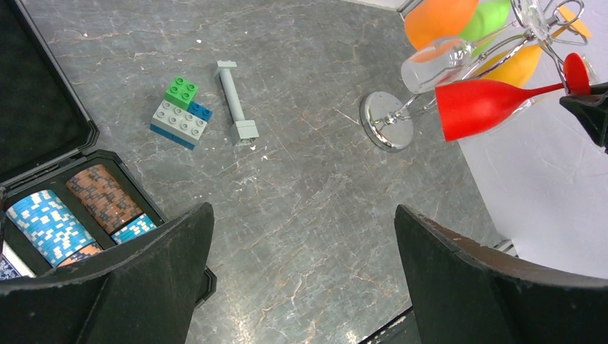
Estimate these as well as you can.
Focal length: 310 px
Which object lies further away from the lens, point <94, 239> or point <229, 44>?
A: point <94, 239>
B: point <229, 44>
B: point <229, 44>
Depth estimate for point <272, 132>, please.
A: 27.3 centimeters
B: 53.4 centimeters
B: 53.4 centimeters
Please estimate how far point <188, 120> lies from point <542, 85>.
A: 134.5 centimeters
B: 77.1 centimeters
B: 77.1 centimeters
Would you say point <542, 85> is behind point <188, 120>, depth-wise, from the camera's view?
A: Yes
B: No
A: Yes
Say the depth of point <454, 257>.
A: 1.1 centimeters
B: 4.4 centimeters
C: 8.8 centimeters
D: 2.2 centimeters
C: 8.8 centimeters
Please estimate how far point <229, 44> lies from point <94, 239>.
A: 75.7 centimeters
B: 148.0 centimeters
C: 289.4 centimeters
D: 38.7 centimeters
D: 38.7 centimeters
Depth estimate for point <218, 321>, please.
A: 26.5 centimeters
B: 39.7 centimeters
B: 39.7 centimeters
